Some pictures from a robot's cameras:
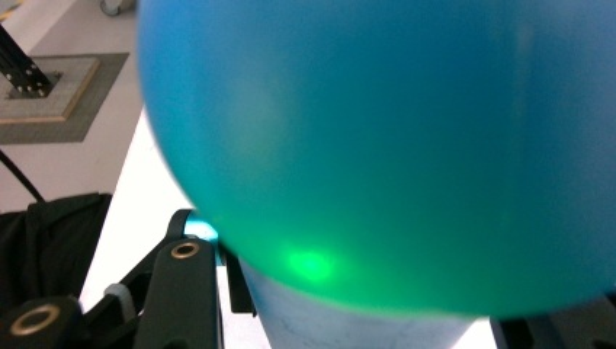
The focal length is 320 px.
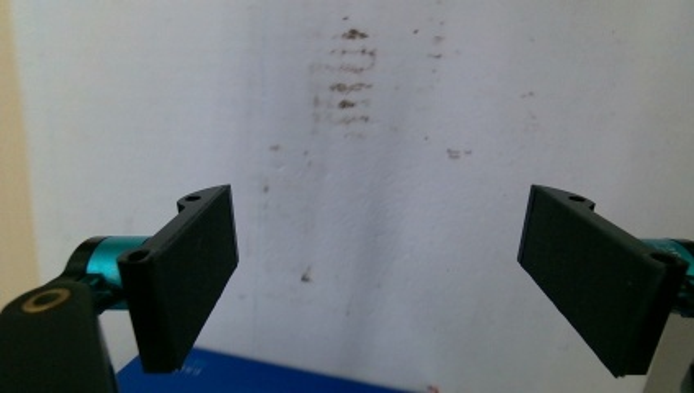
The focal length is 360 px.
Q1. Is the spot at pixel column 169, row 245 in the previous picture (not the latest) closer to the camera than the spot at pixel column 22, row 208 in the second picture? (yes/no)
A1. Yes.

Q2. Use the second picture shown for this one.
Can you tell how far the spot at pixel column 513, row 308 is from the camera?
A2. 26 centimetres.

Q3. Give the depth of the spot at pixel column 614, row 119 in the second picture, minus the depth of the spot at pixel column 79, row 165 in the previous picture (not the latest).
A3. -113 centimetres.

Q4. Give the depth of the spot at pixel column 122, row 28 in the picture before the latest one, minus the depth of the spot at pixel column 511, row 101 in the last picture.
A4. 188 centimetres.

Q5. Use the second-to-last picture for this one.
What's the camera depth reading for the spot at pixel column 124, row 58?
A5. 187 centimetres.

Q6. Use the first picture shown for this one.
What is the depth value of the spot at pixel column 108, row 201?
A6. 42 centimetres.

